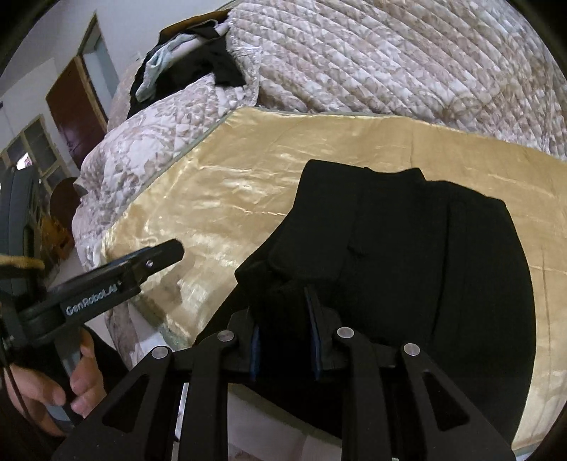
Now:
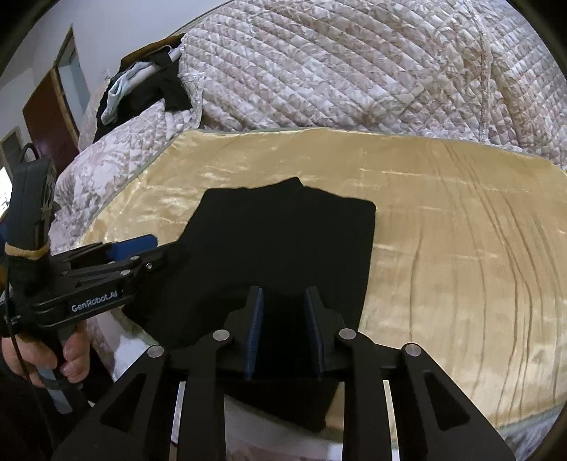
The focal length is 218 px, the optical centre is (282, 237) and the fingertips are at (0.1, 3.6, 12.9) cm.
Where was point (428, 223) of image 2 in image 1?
[541, 235]
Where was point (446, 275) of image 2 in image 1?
[562, 292]
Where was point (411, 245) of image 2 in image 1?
[538, 260]
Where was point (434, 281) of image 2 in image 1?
[557, 298]
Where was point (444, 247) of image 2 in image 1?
[556, 263]
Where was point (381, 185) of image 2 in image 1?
[494, 188]
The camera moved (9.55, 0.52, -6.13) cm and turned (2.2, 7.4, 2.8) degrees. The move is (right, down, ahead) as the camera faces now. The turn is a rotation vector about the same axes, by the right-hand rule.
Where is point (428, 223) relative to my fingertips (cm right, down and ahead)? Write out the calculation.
Match in image 1: (541, 235)
Lens distortion: too large to triangulate
Estimated depth ≈ 18.7 cm
Right of the camera ≈ 15.1 cm
Down from the camera ≈ -1.5 cm
Offset = (right, down, depth) − fingertips = (15.1, -1.5, 18.7) − (0.1, 3.6, 12.9) = (15.0, -5.1, 5.8) cm
Would closing now pinch that exact spot? no
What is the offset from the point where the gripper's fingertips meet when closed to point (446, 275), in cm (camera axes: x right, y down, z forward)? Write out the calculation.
Match in image 1: (562, 292)
Lens distortion: too large to triangulate
Estimated depth ≈ 13.9 cm
Right of the camera ≈ 13.4 cm
Down from the camera ≈ 3.1 cm
Offset = (right, down, depth) − fingertips = (13.4, 3.1, 13.9) − (0.1, 3.6, 12.9) = (13.3, -0.5, 1.0) cm
Would closing now pinch that exact spot? no
